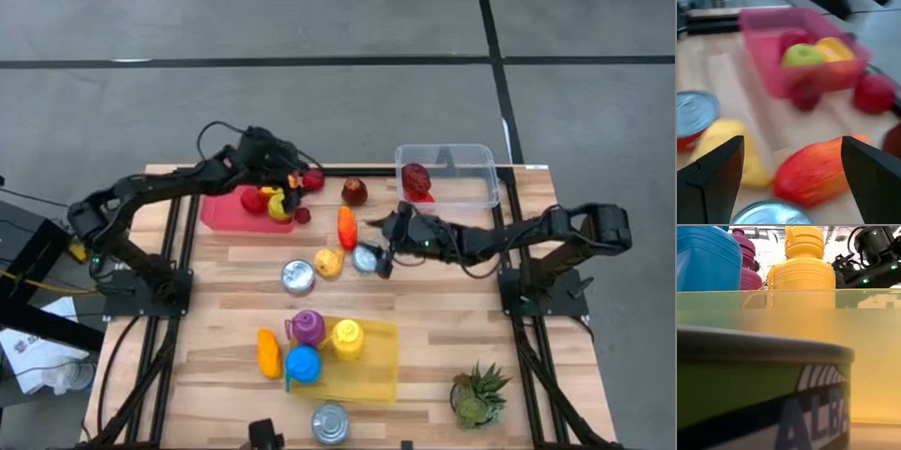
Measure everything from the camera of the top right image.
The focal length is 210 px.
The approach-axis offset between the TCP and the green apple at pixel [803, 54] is 0.26 meters.
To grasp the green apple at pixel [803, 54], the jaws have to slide right.
